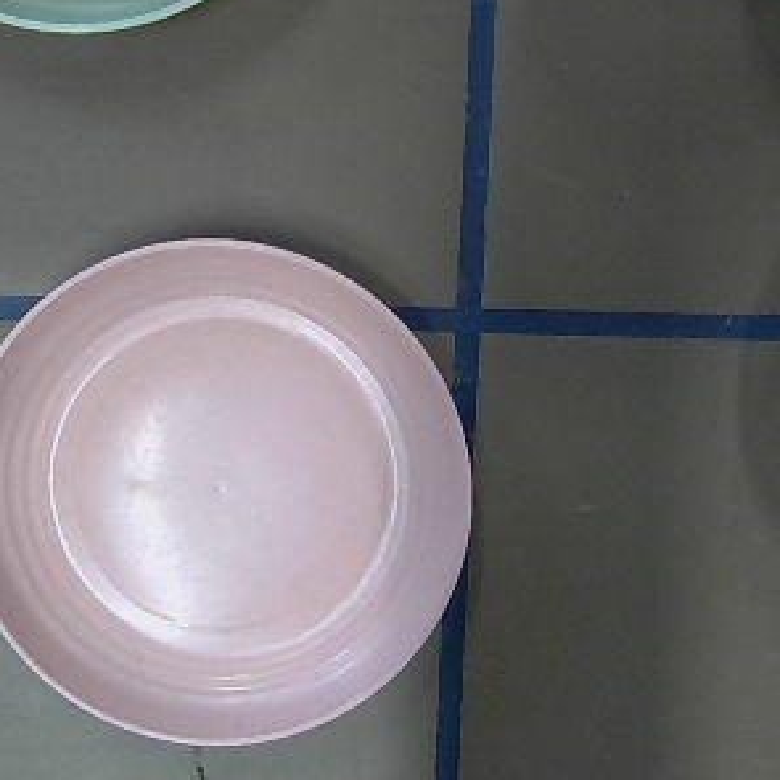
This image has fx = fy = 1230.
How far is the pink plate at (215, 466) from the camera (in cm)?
49.2
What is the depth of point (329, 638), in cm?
50.2
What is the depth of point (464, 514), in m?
0.48
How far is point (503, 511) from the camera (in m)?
0.50
